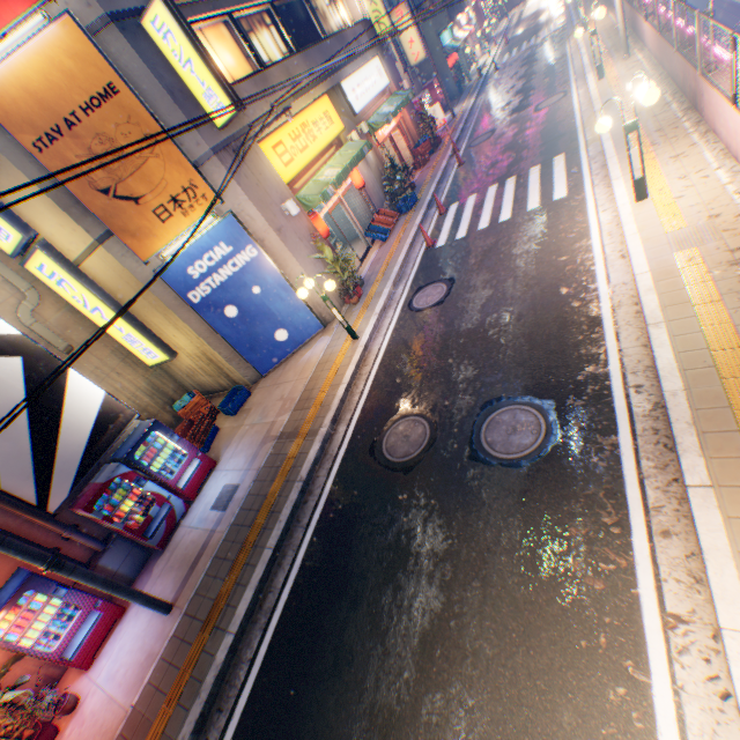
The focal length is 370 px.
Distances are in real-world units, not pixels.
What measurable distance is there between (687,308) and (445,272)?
6.35 metres

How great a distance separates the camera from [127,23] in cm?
836

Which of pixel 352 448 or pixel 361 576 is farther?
pixel 352 448

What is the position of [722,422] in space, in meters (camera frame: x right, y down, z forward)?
(4.18, 0.62, 4.39)

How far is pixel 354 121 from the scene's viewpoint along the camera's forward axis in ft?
53.3

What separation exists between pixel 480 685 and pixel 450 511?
6.84ft

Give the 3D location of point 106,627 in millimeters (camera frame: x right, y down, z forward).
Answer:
(-5463, 5342, 7684)

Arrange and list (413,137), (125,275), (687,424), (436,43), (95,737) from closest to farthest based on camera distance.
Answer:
(687,424) < (95,737) < (125,275) < (413,137) < (436,43)

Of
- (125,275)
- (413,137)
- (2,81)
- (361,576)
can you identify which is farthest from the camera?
(413,137)

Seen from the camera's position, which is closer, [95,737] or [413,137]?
[95,737]

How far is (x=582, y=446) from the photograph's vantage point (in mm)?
5312

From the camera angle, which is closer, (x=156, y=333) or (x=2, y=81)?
(x=2, y=81)

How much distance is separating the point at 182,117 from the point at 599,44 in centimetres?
2049

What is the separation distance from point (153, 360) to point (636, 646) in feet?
45.8

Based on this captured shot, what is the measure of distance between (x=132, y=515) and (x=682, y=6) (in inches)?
671

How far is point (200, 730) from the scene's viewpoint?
5.45m

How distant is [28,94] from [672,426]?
1336 centimetres

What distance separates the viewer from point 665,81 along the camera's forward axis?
1131 cm

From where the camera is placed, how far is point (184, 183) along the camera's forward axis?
9.51 m

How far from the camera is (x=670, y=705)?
3.31 metres

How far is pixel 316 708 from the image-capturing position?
4863mm

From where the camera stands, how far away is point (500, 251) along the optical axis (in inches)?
403

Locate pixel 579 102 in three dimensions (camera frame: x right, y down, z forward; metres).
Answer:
(8.33, -10.63, 14.69)
